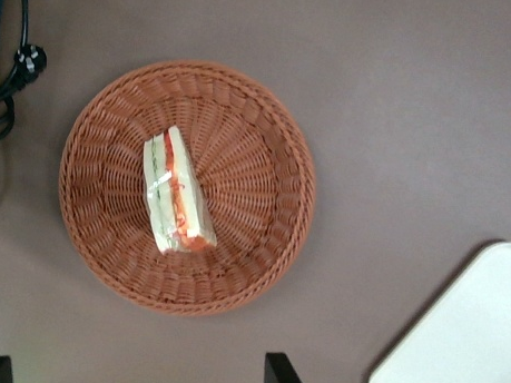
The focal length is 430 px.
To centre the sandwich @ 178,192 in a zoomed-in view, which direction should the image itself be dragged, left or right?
right
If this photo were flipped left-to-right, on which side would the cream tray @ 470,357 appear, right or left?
left
